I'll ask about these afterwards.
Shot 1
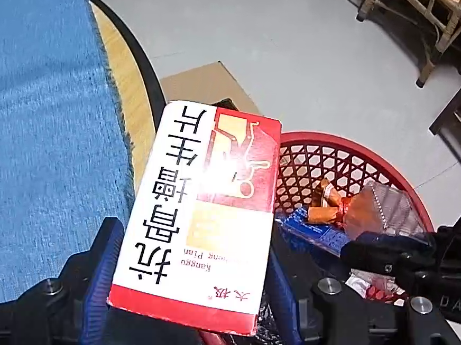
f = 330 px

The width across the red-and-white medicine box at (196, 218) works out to 0.046 meters.
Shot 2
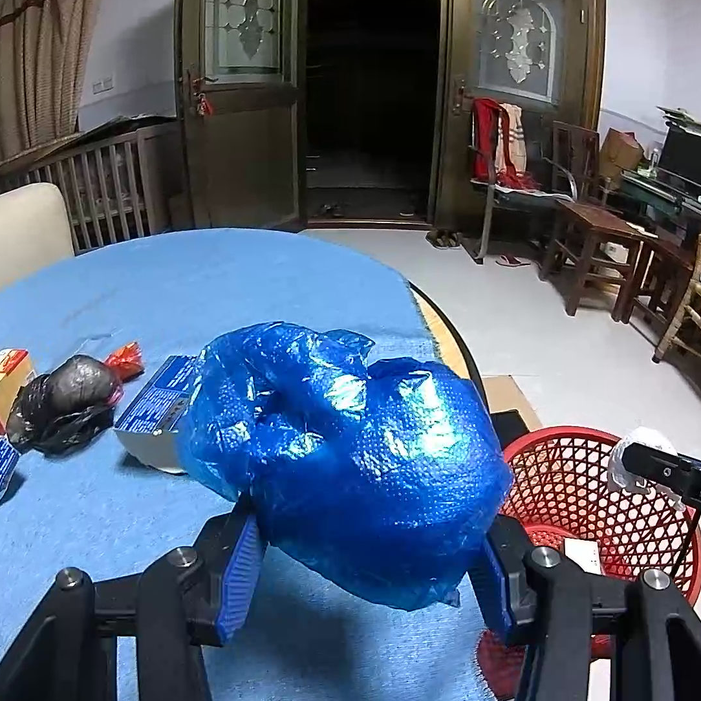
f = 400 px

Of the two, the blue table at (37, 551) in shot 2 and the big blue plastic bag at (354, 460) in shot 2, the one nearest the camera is the big blue plastic bag.
